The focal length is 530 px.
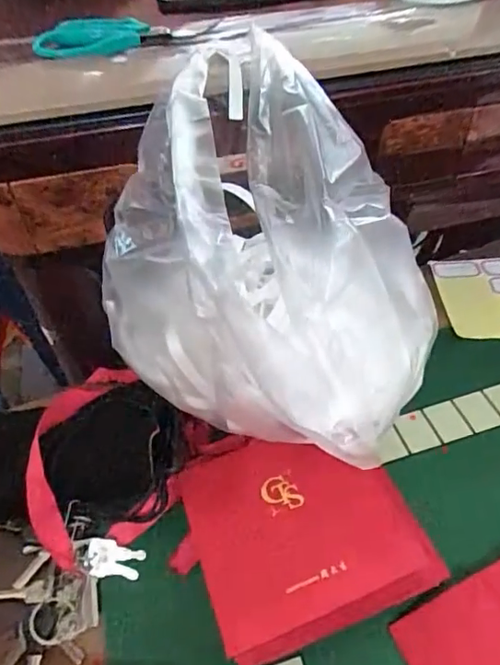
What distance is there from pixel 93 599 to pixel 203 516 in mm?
96

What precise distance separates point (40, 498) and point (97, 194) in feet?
0.785

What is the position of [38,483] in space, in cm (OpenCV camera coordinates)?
(-16.4, 11.6, 41.5)

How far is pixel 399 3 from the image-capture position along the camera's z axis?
1.545ft

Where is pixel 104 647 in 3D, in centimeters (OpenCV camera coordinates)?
(-10.1, 21.8, 37.4)

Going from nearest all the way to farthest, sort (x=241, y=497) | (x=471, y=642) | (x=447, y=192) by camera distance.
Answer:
(x=471, y=642) → (x=241, y=497) → (x=447, y=192)

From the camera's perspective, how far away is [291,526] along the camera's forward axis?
0.381 metres

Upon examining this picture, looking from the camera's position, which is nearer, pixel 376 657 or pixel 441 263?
pixel 376 657

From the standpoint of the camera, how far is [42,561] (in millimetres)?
410

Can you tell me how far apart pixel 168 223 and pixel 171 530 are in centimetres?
23.4

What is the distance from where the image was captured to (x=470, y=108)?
17.04 inches

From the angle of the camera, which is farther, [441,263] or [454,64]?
[441,263]

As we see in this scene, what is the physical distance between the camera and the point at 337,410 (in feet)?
1.073

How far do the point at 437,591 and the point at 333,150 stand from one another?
0.303m

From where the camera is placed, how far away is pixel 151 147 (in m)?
0.381

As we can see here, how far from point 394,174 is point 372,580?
0.330m

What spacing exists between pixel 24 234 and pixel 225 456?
0.793 feet

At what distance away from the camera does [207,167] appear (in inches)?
11.32

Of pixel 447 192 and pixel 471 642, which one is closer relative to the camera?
pixel 471 642

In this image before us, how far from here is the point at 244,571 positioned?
1.207ft

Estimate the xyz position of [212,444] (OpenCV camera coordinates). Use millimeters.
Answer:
(-31, 93, 446)

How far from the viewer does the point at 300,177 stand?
32.3 cm

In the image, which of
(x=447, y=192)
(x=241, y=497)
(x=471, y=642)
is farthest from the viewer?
(x=447, y=192)
